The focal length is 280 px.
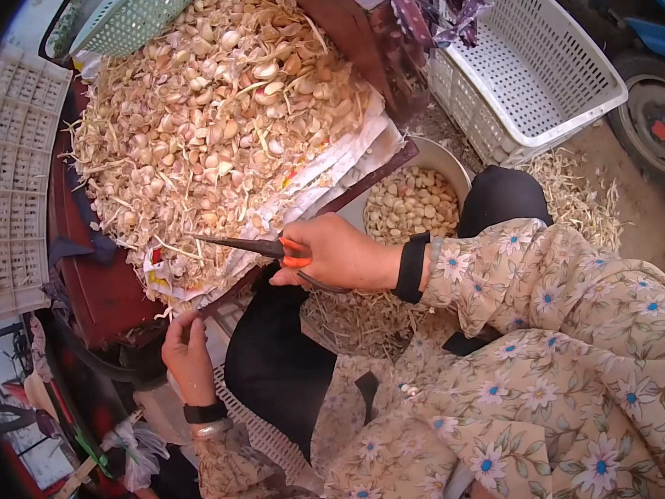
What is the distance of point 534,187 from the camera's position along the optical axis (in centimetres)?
26.0

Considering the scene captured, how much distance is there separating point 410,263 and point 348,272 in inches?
2.29

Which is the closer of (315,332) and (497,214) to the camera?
(497,214)

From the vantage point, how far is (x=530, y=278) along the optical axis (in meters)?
0.205

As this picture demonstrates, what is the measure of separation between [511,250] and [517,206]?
74 millimetres

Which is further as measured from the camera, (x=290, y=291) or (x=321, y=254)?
(x=290, y=291)

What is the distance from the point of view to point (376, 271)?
261 millimetres

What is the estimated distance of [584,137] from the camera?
565 millimetres

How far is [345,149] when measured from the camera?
1.133 feet

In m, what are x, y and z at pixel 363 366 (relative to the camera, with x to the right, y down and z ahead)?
(0.044, 0.181, 0.410)

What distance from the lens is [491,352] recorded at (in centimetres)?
20.8

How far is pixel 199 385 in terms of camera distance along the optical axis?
0.290 meters

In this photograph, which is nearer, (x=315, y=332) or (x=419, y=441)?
(x=419, y=441)

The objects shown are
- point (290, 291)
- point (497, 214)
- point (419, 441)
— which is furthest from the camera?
point (290, 291)

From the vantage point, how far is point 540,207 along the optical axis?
25.2 centimetres

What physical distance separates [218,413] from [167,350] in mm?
104

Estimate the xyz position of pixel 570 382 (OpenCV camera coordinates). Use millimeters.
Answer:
(149, 89, 118)

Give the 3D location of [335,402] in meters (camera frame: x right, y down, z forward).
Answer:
(-0.003, 0.230, 0.385)

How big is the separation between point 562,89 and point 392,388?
0.875 m

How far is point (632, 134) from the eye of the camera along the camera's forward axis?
0.439 meters

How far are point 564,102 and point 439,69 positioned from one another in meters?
0.416

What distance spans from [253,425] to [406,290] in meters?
0.298

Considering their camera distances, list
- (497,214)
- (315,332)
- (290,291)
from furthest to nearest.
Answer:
1. (315,332)
2. (290,291)
3. (497,214)
